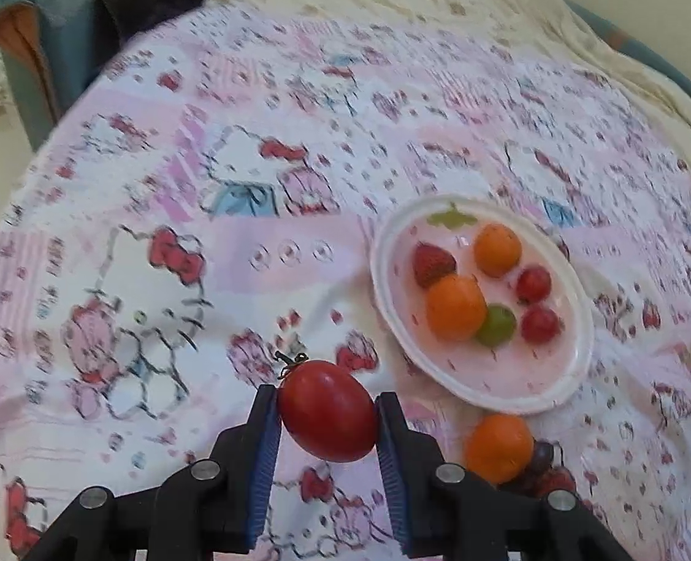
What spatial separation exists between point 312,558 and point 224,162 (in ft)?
1.00

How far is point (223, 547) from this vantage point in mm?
59

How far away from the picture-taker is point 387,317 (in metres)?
0.24

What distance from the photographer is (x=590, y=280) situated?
0.31 meters

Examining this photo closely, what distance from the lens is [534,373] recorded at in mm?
258

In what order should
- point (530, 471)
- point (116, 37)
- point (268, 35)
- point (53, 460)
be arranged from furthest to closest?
point (268, 35), point (116, 37), point (530, 471), point (53, 460)

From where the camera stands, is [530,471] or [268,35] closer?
[530,471]

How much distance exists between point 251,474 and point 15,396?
20.2 cm

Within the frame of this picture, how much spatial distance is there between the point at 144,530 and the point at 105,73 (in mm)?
418

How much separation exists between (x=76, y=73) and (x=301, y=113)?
0.29 m

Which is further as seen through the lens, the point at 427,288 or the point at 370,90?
the point at 370,90

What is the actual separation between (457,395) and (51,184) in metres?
0.34

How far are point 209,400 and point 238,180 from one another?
177 millimetres

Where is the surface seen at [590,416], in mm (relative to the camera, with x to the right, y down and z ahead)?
(196, 103, 239)

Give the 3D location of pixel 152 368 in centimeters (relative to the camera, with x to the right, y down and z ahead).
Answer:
(-11.9, 5.3, 20.7)

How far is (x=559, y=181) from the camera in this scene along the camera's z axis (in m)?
0.39

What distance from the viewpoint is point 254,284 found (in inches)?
9.83

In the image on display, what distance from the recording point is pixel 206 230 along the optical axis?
0.25m

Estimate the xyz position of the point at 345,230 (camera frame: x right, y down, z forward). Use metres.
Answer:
(0.000, -0.038, 0.285)

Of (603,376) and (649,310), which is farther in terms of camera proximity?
(649,310)

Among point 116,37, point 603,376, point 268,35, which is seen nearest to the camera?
point 603,376

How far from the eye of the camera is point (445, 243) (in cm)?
31.6

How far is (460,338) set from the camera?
0.817 ft
